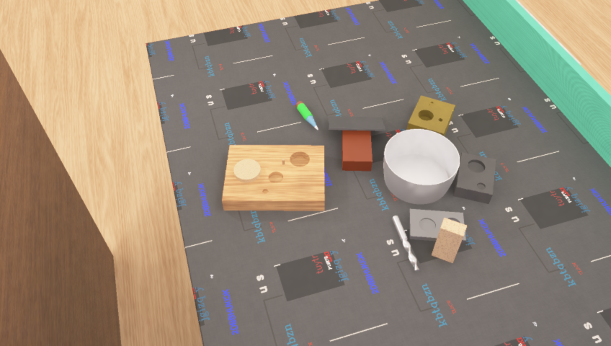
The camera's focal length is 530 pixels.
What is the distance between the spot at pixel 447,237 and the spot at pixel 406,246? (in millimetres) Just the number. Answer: 83
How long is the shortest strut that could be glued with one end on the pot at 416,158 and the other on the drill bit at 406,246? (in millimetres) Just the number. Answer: 41
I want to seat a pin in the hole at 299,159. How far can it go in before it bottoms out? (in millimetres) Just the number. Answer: 17
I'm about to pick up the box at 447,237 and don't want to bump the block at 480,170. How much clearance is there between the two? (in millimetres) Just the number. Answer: 120
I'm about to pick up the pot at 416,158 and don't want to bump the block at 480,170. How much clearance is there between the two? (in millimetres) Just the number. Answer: 7
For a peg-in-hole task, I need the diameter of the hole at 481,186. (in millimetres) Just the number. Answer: 16
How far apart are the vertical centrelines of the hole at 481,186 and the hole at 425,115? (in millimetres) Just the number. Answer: 193
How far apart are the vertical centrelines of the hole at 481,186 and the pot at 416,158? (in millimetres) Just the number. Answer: 117
